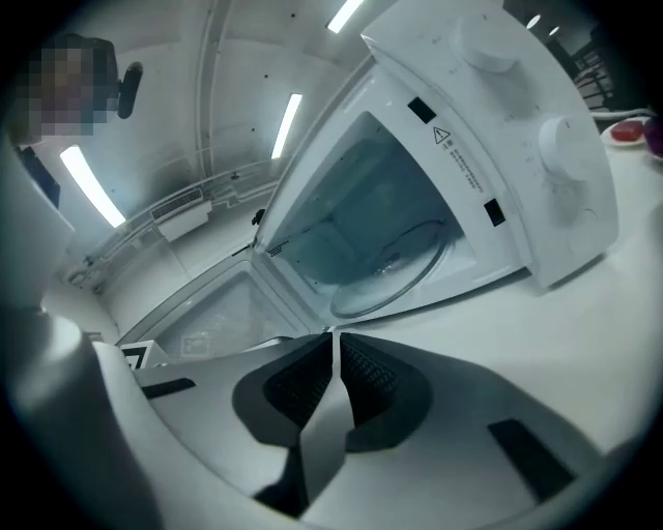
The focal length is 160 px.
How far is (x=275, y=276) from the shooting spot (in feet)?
0.952

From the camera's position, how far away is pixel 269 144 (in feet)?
9.169

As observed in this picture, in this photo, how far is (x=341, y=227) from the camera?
455mm

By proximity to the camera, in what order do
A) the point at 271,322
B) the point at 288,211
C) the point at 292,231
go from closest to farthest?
the point at 288,211 < the point at 271,322 < the point at 292,231

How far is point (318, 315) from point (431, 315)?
8.19 inches

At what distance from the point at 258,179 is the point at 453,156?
384.3 centimetres

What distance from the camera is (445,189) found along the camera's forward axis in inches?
4.20

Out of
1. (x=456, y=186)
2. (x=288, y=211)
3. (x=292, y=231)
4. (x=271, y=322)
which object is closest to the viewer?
(x=456, y=186)

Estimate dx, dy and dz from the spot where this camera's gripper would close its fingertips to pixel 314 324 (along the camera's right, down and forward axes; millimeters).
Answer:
(-33, 74, 191)

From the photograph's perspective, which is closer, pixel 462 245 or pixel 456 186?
pixel 456 186

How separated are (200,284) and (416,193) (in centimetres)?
45.7

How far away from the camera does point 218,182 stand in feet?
7.923

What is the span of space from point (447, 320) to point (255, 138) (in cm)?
376.6

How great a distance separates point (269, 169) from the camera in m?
3.187

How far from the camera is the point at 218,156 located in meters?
2.126

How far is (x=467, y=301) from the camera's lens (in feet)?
0.484

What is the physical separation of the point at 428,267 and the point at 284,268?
251mm

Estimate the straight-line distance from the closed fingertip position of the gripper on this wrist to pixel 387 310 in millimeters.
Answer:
129

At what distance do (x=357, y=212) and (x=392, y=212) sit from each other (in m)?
0.090

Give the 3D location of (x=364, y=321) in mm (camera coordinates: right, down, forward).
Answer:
(55, 113, 278)

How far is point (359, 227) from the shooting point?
0.426m

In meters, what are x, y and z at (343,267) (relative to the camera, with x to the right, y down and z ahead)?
(0.025, 0.019, 0.437)

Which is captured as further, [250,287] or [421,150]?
[250,287]

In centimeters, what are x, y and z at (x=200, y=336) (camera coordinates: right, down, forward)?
(-21.7, 12.3, 19.3)

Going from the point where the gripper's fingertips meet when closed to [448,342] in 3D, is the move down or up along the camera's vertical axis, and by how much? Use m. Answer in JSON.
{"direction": "down", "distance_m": 0.031}

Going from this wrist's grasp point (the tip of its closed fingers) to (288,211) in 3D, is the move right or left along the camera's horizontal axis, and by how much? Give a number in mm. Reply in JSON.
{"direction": "left", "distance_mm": 58}

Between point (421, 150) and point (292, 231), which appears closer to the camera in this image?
point (421, 150)
